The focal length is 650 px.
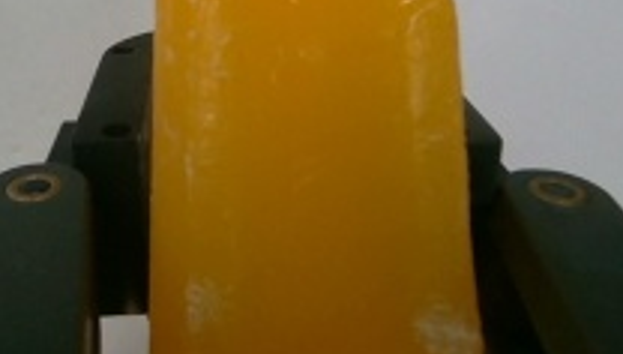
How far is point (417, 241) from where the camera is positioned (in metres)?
0.07

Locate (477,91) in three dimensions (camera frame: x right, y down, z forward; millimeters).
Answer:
(45, -24, 185)

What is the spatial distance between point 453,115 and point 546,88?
12.5 centimetres

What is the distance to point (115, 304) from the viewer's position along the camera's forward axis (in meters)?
0.08

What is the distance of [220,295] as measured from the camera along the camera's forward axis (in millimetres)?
69

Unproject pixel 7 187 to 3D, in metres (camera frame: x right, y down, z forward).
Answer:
(-0.036, 0.001, 0.073)

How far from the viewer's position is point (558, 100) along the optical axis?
19.0 centimetres

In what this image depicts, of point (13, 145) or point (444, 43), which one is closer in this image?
point (444, 43)

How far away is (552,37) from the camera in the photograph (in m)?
0.19

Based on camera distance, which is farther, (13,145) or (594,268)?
(13,145)

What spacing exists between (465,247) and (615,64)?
14.5cm

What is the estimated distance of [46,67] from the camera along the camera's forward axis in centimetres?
15.7

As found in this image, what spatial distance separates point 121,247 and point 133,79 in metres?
0.03

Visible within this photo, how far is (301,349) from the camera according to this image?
0.07 m

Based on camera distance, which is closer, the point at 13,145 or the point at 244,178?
the point at 244,178

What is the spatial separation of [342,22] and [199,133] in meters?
0.02

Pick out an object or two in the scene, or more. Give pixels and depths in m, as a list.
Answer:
- orange bar (301, 121): 0.073 m

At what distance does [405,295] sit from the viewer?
0.07m
